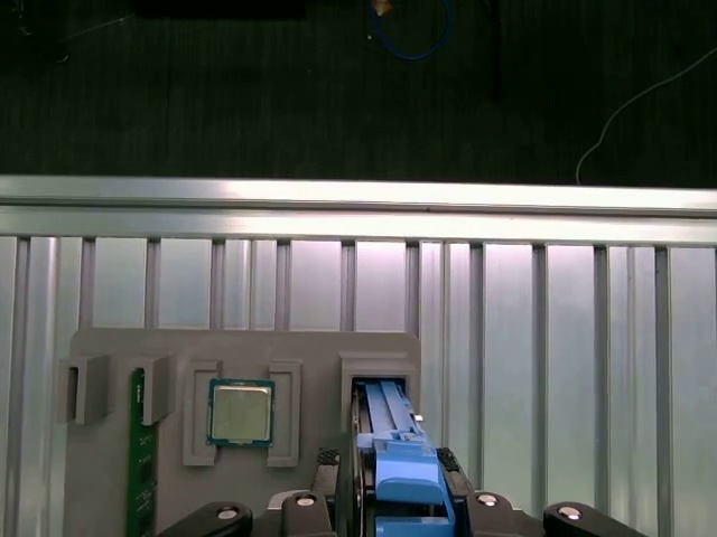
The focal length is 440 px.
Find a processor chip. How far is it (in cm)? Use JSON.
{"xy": [241, 411], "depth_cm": 24.8}
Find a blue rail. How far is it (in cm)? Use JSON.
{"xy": [393, 449], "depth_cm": 13.8}
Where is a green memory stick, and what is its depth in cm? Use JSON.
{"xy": [137, 470], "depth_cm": 23.9}
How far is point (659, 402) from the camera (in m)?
0.277
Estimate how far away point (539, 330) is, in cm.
27.7
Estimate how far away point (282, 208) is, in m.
0.274
